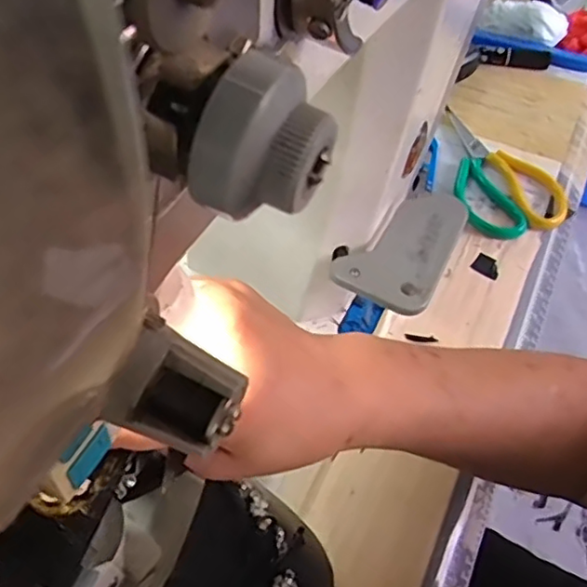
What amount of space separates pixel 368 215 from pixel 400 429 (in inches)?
6.79

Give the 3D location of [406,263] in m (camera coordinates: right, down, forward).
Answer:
(0.078, -0.021, 0.419)

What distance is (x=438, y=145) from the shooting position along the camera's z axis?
24.79 inches

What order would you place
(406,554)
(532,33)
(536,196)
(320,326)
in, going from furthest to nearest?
(532,33) > (536,196) > (320,326) > (406,554)

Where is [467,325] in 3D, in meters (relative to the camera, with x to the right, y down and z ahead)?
(0.143, 0.026, 0.499)

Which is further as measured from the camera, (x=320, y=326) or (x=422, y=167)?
(x=422, y=167)

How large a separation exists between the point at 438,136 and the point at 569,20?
0.271m

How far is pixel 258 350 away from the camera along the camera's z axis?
9.24 inches

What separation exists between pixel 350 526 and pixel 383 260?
0.178m

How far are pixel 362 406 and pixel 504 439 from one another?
0.094m

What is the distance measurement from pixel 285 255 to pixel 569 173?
350 millimetres

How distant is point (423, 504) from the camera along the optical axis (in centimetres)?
40.7

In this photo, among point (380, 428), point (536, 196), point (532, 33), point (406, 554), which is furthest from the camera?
point (532, 33)

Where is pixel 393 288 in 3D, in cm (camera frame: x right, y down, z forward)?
(6.7, -0.3, 40.6)

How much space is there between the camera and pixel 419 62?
298mm

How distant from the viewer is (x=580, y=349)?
139.2 cm

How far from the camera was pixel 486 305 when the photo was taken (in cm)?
51.5

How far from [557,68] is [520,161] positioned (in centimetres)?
18.2

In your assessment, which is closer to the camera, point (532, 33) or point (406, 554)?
point (406, 554)

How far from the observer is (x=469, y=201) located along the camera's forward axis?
1.925ft

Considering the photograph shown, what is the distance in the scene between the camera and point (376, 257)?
0.417 meters

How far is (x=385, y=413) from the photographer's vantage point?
0.892ft

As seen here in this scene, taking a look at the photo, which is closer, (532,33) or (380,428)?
(380,428)
